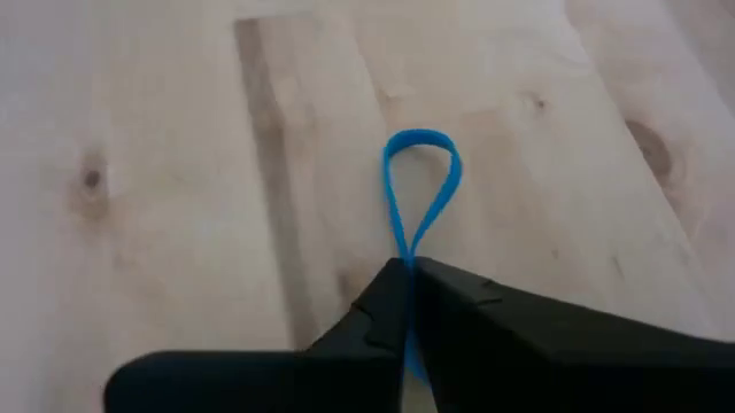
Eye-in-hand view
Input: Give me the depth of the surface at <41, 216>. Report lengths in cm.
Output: 10.4
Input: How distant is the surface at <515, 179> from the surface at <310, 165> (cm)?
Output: 6.3
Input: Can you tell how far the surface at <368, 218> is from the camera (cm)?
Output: 10.9
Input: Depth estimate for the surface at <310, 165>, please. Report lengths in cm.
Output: 11.3
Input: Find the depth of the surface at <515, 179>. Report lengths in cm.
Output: 11.6
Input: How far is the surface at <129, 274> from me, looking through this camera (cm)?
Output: 10.0
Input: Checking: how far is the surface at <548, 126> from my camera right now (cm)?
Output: 12.2
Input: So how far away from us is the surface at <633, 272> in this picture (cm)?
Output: 10.8
